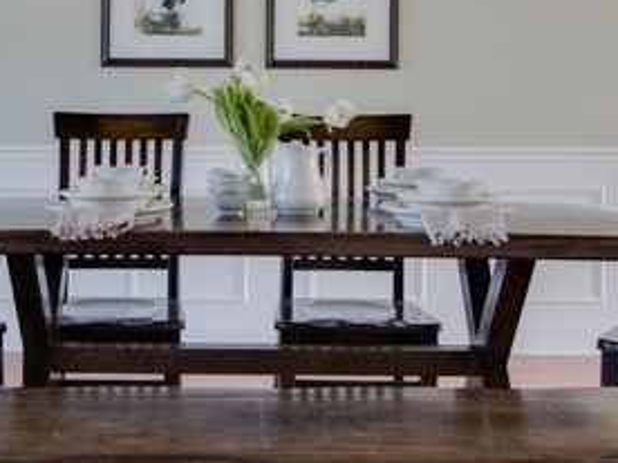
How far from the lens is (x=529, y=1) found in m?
4.10

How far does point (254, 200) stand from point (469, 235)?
597mm

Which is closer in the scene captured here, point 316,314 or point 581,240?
point 581,240

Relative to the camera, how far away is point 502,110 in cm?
414

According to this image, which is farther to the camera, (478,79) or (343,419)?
(478,79)

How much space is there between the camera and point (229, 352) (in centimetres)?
228

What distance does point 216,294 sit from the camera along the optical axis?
409 cm

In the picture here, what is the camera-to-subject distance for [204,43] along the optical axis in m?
3.99

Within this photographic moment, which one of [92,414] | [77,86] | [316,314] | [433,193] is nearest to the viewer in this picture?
[92,414]

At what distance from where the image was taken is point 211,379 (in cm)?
366

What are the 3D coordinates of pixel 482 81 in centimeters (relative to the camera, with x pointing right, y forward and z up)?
(70, 412, 62)

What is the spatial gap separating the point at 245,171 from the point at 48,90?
1.99 meters

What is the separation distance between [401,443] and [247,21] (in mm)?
2720

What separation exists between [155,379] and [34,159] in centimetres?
133

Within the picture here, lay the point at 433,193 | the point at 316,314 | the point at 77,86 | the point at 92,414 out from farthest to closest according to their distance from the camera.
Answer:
1. the point at 77,86
2. the point at 316,314
3. the point at 433,193
4. the point at 92,414

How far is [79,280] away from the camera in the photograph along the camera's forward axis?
159 inches

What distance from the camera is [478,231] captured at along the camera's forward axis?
1866 mm

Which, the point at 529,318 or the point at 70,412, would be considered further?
the point at 529,318

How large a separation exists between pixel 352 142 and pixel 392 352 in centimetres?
85

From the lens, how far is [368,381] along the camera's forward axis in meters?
3.05

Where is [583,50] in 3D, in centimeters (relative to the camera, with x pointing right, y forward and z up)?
(111, 414, 75)

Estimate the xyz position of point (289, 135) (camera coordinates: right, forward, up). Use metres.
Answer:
(-0.05, 2.43, 0.24)

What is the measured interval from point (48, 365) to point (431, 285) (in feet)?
7.38
